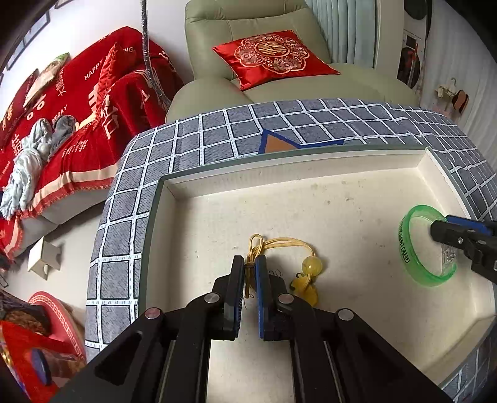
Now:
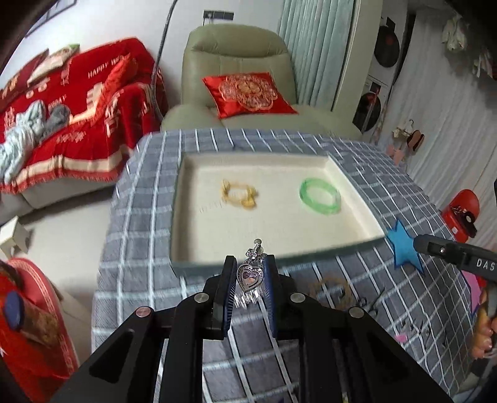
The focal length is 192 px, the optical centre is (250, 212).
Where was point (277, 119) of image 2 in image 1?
[319, 82]
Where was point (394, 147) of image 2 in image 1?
[439, 108]
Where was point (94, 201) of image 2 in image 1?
hidden
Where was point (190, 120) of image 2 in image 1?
[203, 98]
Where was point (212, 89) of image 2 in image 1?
[227, 57]
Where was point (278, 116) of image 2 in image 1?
[317, 78]
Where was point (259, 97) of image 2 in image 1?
[288, 57]
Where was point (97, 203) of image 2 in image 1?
hidden
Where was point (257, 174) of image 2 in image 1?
[317, 200]
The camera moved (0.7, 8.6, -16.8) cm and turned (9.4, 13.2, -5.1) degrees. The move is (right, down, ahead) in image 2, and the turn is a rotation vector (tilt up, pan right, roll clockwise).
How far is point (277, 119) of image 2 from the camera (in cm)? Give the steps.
Match in image 1: (319, 82)
Lens distortion: too large to triangulate
Depth ≈ 79.7 cm
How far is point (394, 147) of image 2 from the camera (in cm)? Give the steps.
Match in image 1: (439, 108)
Lens distortion: too large to triangulate
Depth ≈ 173.6 cm
